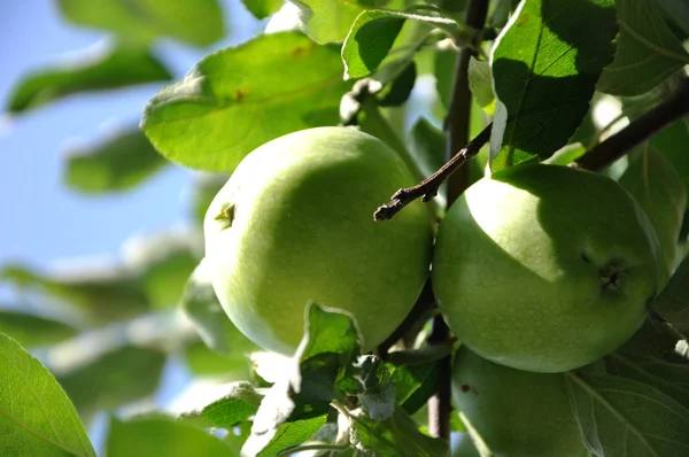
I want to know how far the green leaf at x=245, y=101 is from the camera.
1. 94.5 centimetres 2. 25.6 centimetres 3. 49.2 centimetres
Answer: 3.
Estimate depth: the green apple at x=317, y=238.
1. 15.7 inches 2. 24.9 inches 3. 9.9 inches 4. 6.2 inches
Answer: 1.
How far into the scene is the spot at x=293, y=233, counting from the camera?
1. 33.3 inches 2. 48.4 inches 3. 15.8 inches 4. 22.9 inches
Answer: 3.
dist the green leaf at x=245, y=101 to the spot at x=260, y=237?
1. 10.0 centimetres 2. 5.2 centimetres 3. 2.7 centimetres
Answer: 1.
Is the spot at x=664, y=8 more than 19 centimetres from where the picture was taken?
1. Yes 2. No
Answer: 1.
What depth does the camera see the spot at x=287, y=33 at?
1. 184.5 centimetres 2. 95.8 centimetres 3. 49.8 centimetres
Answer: 3.
